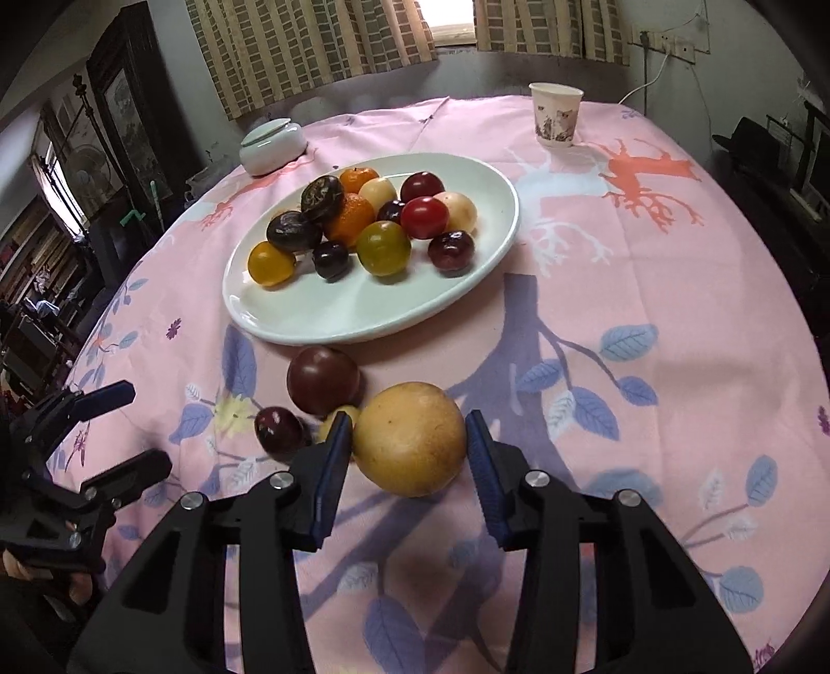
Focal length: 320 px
Along the camera's viewing axis, the white plate is 21.8 cm out.
Between the red fruit located at (425, 216) and the yellow round fruit located at (410, 436), the object deeper in the scene is the red fruit.
The true width of the red fruit located at (425, 216) is 3.2 cm.
